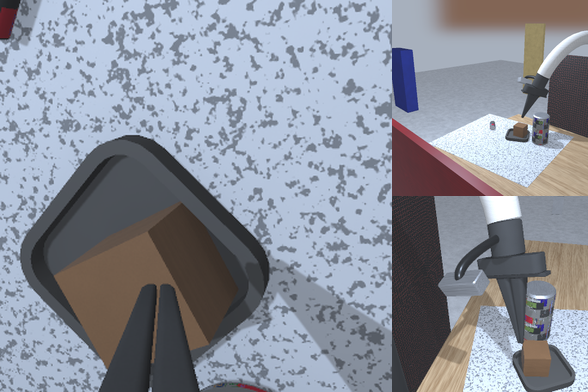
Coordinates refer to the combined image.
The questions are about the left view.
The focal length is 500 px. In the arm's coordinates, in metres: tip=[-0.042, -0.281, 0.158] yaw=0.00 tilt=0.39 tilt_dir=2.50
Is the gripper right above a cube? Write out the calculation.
Cube: pixel (141, 263)
Going straight down, the gripper lands at: (211, 229)
Offset right in the picture ≈ -0.016 m
Offset up in the picture ≈ -0.002 m
Picture right, in the arm's axes = (cos(yaw), sin(yaw)) = (cos(0.00), sin(0.00)) = (1.000, 0.000)
Picture up, in the arm's axes = (-sin(yaw), cos(yaw)) = (0.000, 1.000)
Move = offset right × picture right + offset up × picture up = -0.016 × (1.000, 0.000) + (-0.002) × (0.000, 1.000) = (-0.016, -0.002) m
Goal = tip + move = (-0.042, -0.281) + (-0.016, -0.002) = (-0.058, -0.283) m
Distance to move = √((-0.016)² + (-0.002)²) = 0.016 m
Lined up (within 0.02 m)? 0.016 < 0.02, so yes
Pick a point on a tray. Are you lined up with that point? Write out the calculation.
Tray: pixel (124, 203)
Going straight down, the gripper lands at: (211, 229)
Offset right in the picture ≈ -0.044 m
Offset up in the picture ≈ 0.004 m
Picture right, in the arm's axes = (cos(yaw), sin(yaw)) = (cos(0.00), sin(0.00)) = (1.000, 0.000)
Picture up, in the arm's axes = (-sin(yaw), cos(yaw)) = (0.000, 1.000)
Move = offset right × picture right + offset up × picture up = -0.044 × (1.000, 0.000) + 0.004 × (0.000, 1.000) = (-0.044, 0.004) m
Goal = tip + move = (-0.042, -0.281) + (-0.044, 0.004) = (-0.086, -0.277) m
Distance to move = √((-0.044)² + 0.004²) = 0.044 m
Lined up (within 0.02 m)? 0.044 ≥ 0.02, so no
